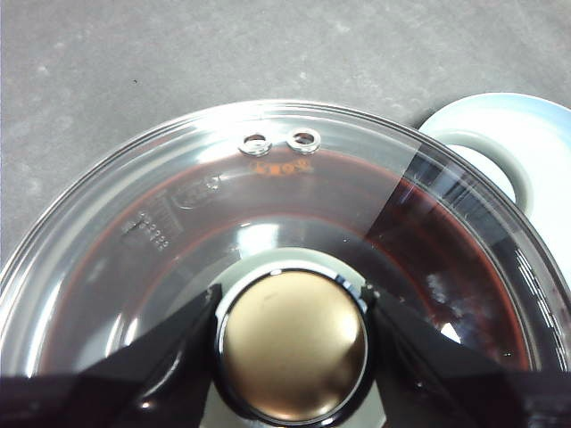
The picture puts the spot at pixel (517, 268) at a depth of 17.2 cm.
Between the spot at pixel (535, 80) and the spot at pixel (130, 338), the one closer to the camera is the spot at pixel (130, 338).
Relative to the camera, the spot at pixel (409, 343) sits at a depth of 9.4 cm.
